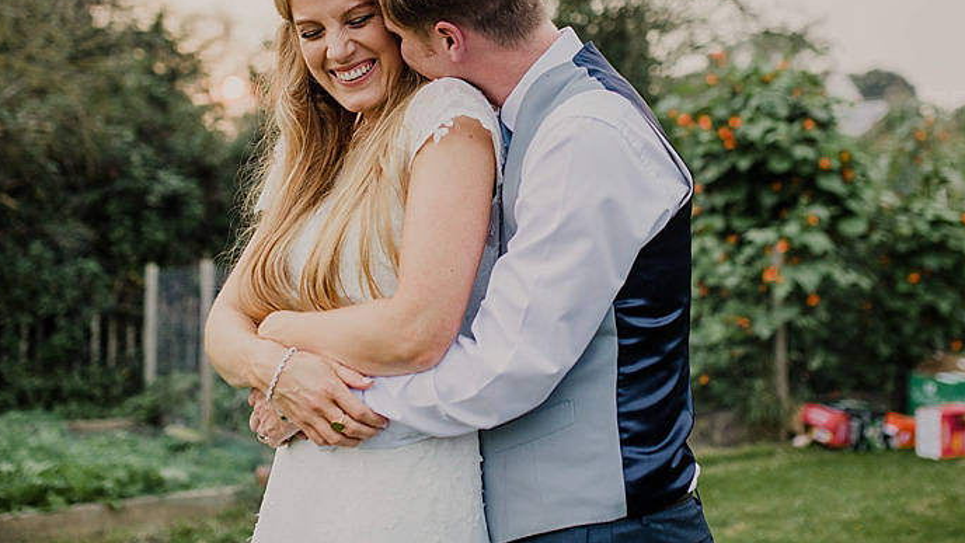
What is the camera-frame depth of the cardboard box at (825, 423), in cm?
646.9
